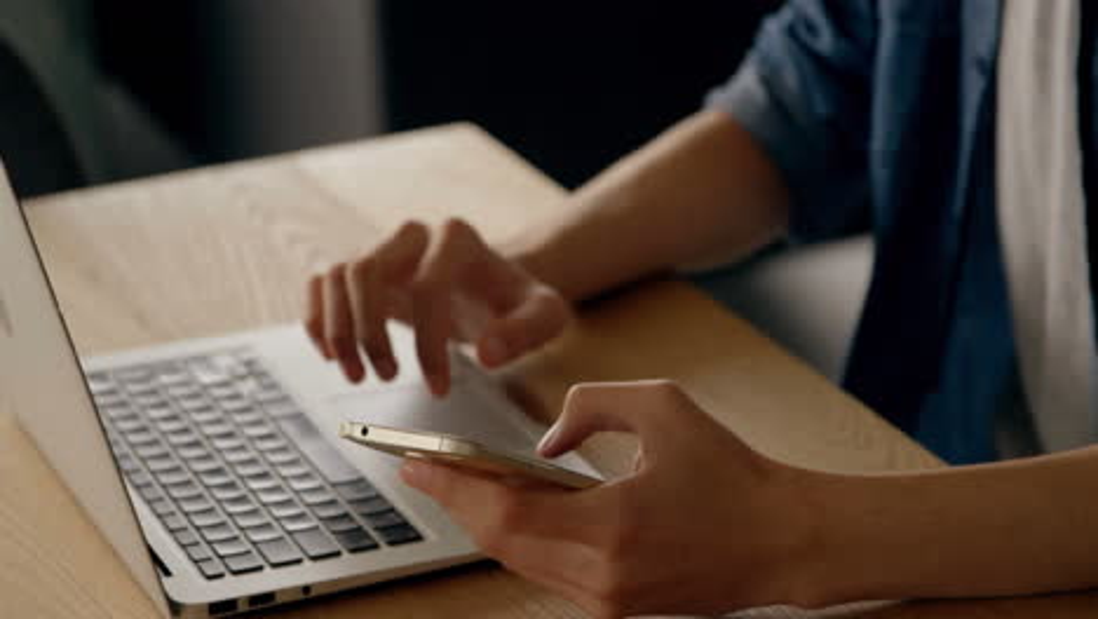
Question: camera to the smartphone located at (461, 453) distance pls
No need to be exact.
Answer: 136 cm.

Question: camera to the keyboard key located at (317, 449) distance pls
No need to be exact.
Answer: 159 cm.

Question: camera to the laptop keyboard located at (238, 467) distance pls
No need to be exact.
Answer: 157 cm.

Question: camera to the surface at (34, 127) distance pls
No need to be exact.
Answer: 231 cm.

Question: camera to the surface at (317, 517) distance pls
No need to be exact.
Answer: 150 cm.

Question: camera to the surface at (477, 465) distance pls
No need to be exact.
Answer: 138 cm.

